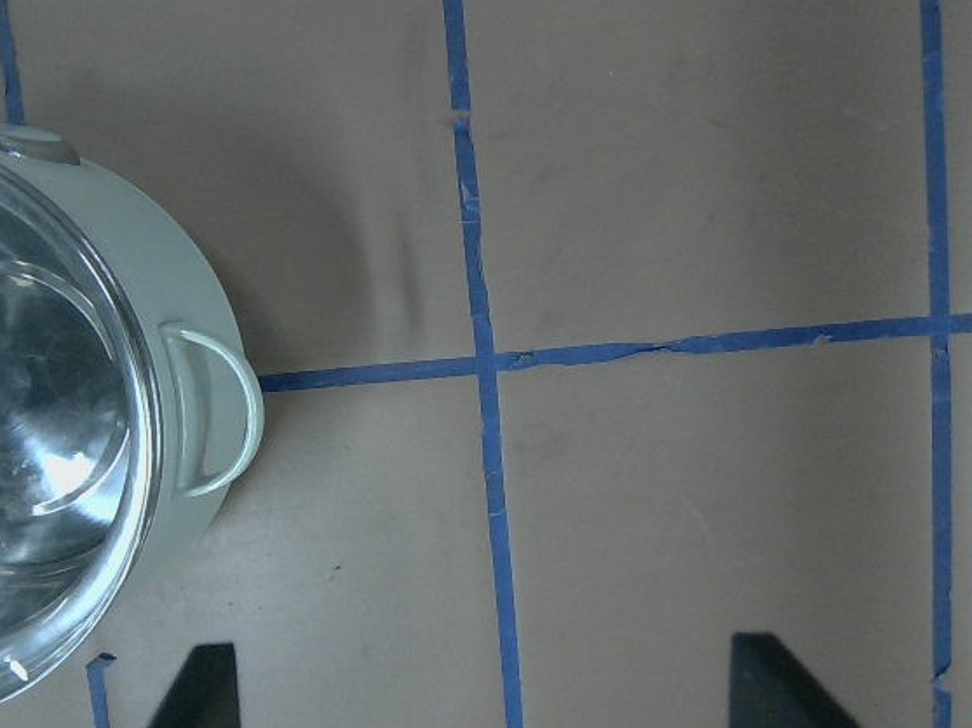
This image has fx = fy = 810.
how far forward must the claw go to be level with the lid
In m, please.
Along where the gripper points, the separation between its tips and the lid is 0.252 meters.

My fingers vs the lid: how far apart, left to right, in m?
The left/right displacement of the lid relative to the tool tip is 0.223 meters left.

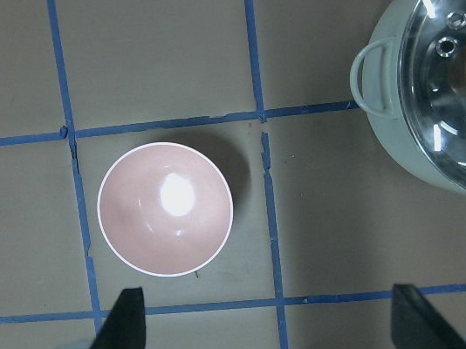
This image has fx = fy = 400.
how far forward must the claw go to be level with the lid
In m, please.
Along where the gripper points, the separation between its tips and the lid is 0.269 meters.

My fingers vs the bowl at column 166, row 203: how far apart, left to right, in m?
The left/right displacement of the bowl relative to the tool tip is 0.097 meters left.

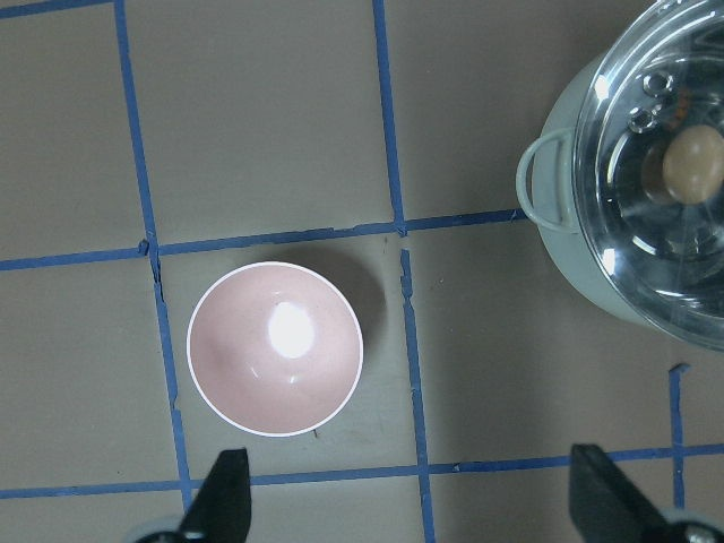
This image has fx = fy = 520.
how far forward must the claw go to be level with the bowl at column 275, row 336
In m, please.
Along where the gripper points, the separation between its tips and the bowl is 0.339 meters.

My fingers vs the egg at column 692, row 169: how far apart, left to right, in m?
The left/right displacement of the egg at column 692, row 169 relative to the tool tip is 0.233 meters right.

